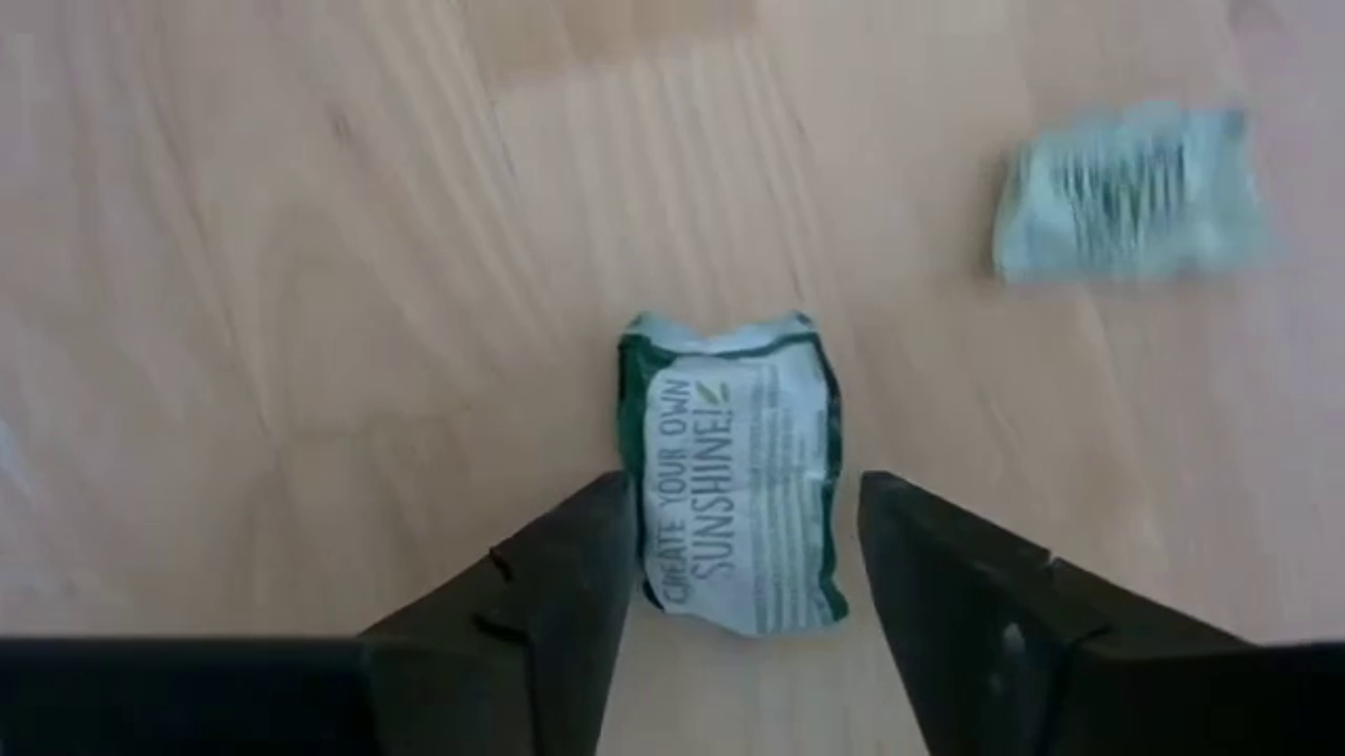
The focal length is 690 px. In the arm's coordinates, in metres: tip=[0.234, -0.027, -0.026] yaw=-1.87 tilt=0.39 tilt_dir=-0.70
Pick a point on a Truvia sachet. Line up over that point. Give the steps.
Truvia sachet: at (730, 395)
Going straight down, the gripper lands at: (742, 498)
Offset right in the picture ≈ -0.005 m
Offset up in the picture ≈ 0.017 m
Picture right, in the arm's axes = (cos(yaw), sin(yaw)) = (cos(-1.87), sin(-1.87)) = (-0.295, -0.956)
Picture up, in the arm's axes = (-sin(yaw), cos(yaw)) = (0.956, -0.295)
Move = offset right · picture right + offset up · picture up = -0.005 · (-0.295, -0.956) + 0.017 · (0.956, -0.295) = (0.018, 0.000) m
Goal = tip + move = (0.234, -0.027) + (0.018, 0.000) = (0.252, -0.027) m
Length of the move = √(0.018² + 0.000²) = 0.018 m
Lined up before the move (within 0.02 m)? 0.018 < 0.02, so yes
